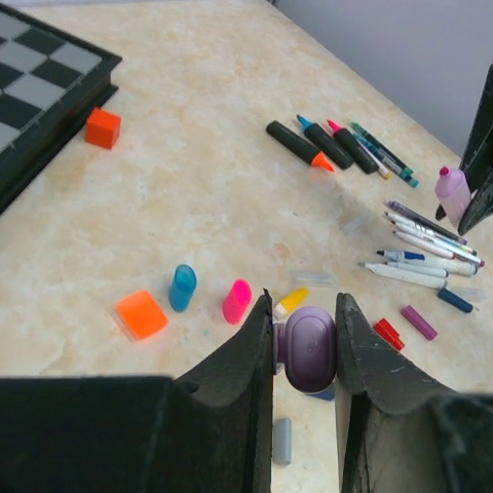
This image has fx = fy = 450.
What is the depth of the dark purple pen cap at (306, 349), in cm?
12.2
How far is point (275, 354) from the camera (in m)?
0.123
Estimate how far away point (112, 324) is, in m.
0.329
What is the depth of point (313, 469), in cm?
32.3
